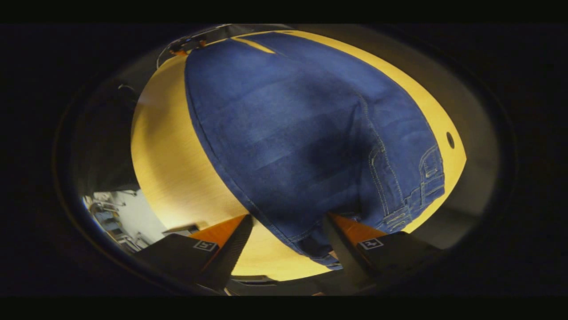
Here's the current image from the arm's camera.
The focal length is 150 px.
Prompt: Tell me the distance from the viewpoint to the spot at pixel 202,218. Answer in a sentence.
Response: The z-distance from the camera to the spot at pixel 202,218 is 15.5 cm.

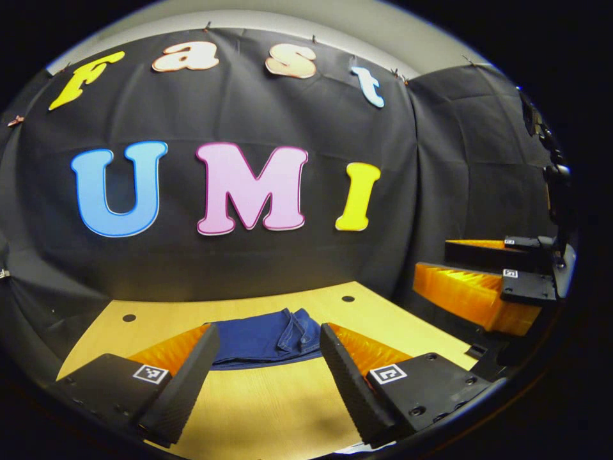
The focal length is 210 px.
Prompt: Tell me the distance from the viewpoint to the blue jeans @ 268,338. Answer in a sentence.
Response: The z-distance from the camera to the blue jeans @ 268,338 is 52.9 cm.

